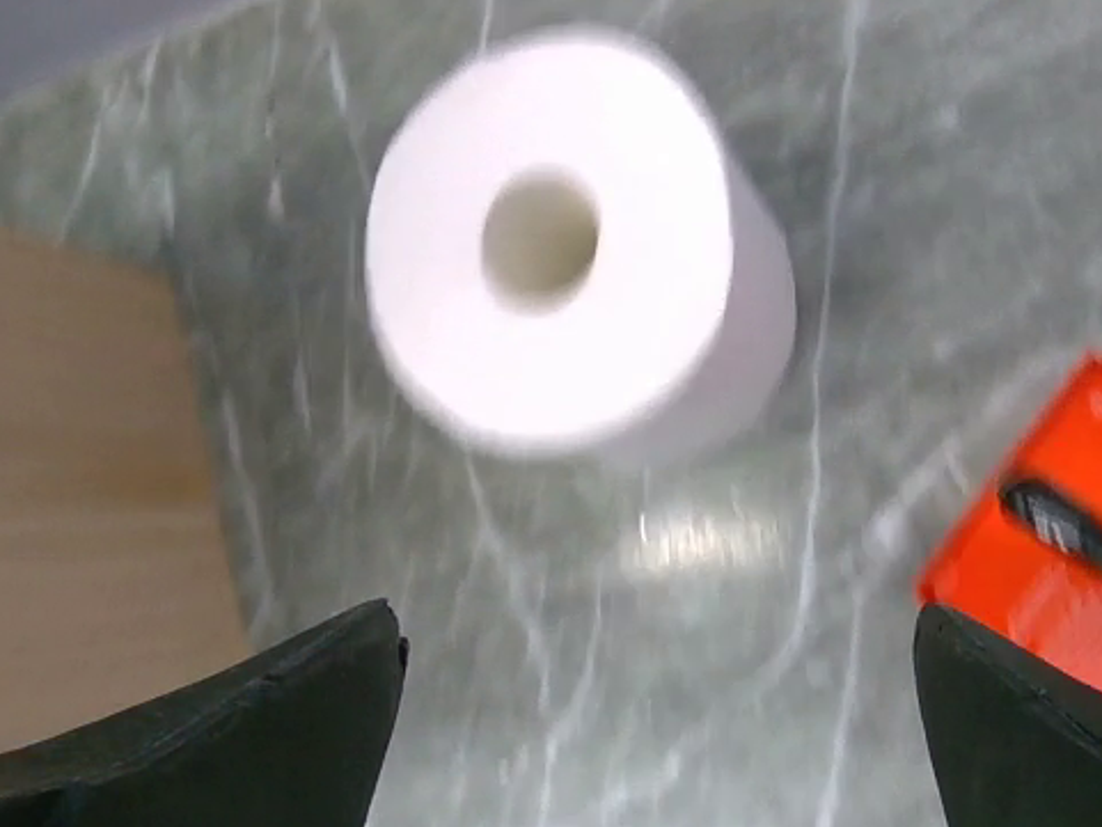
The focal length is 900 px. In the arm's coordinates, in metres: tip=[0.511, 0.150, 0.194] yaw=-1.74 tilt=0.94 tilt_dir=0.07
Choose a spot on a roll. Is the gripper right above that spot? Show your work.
Roll: at (580, 266)
Spot straight below the gripper: (834, 580)
Offset right in the image ≈ -0.053 m
Offset up in the image ≈ 0.089 m
Image right, in the arm's axes = (cos(yaw), sin(yaw)) = (cos(-1.74), sin(-1.74)) = (-0.168, -0.986)
Image up, in the arm's axes = (-sin(yaw), cos(yaw)) = (0.986, -0.168)
Move = offset right × image right + offset up × image up = -0.053 × (-0.168, -0.986) + 0.089 × (0.986, -0.168) = (0.097, 0.037) m
New position = tip + move = (0.511, 0.150) + (0.097, 0.037) = (0.608, 0.187) m
Distance to move = √(0.097² + 0.037²) = 0.104 m
Lined up (within 0.02 m)? 0.104 ≥ 0.02, so no
